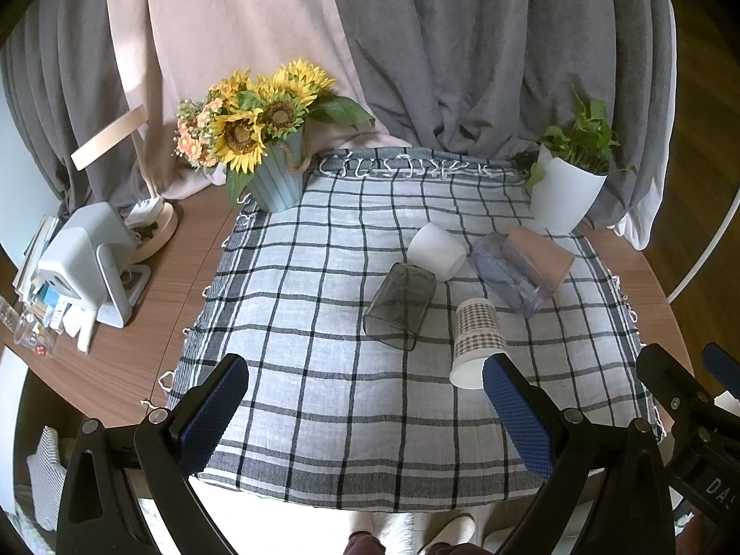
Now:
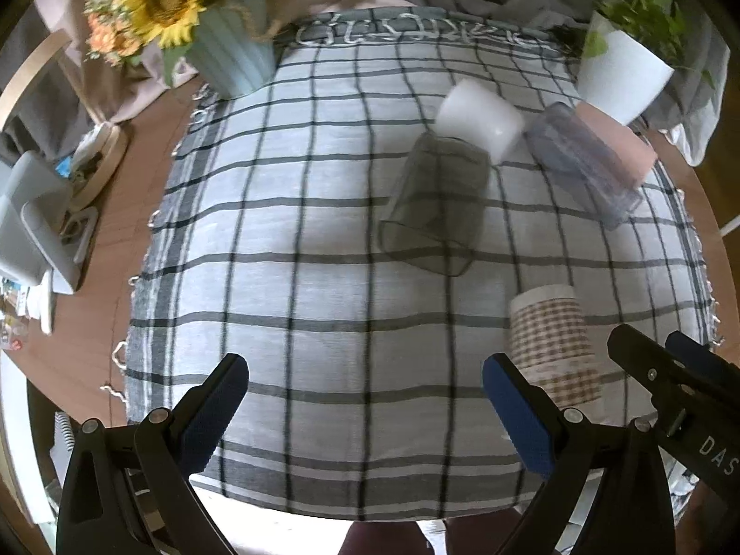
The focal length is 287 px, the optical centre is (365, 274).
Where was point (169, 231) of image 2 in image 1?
[221, 303]
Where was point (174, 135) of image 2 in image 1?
[222, 229]
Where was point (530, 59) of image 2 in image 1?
[493, 188]
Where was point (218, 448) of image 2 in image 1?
[240, 449]
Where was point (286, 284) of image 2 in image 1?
[304, 349]
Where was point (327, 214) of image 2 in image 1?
[333, 309]
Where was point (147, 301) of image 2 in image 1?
[198, 347]
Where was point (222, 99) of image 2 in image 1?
[261, 210]
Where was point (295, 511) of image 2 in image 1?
[290, 497]
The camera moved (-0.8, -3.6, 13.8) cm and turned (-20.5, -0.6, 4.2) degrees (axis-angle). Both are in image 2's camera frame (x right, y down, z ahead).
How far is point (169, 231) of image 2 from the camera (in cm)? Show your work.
In image 1: (221, 303)
Lens distortion: too large to triangulate
Depth: about 24.9 cm
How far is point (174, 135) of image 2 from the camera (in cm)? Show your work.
In image 1: (222, 229)
Lens distortion: too large to triangulate
Depth: about 31.8 cm
